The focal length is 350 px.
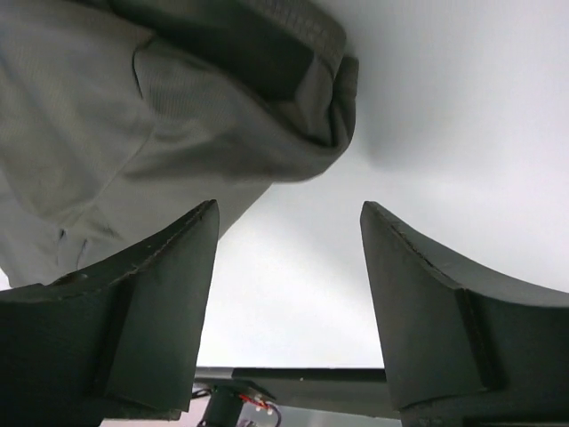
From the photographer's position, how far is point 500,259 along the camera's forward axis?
0.18m

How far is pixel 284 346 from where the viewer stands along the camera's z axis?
0.991ft

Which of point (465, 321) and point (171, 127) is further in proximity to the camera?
point (171, 127)

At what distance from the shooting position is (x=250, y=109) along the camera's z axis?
15.2cm

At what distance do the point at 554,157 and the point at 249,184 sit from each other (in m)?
0.14

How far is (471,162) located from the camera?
15.5 centimetres

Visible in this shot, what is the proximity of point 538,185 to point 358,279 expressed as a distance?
0.11m

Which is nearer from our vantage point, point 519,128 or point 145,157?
point 519,128

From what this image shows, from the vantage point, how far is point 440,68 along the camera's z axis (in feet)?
0.44

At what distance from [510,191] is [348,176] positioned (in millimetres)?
76

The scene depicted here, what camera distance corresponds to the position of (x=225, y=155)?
0.578 ft

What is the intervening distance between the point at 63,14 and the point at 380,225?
0.555 ft

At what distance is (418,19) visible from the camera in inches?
5.00

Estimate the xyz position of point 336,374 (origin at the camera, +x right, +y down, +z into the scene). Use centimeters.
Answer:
(4.5, 14.4, 30.8)

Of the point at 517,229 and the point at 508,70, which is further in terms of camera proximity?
the point at 517,229

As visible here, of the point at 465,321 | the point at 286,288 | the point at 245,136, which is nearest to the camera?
the point at 465,321

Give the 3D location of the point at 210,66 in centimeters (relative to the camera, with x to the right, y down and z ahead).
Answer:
(-3.4, -6.6, 15.3)

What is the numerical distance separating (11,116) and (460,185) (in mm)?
265

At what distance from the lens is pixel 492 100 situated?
0.14 metres

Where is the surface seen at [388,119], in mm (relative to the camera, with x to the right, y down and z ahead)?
(45, -42, 153)

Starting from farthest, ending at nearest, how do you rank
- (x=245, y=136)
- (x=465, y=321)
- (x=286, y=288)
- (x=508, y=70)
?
(x=286, y=288) > (x=245, y=136) > (x=508, y=70) > (x=465, y=321)

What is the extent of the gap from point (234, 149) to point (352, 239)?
85 millimetres

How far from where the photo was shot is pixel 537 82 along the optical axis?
12.8cm
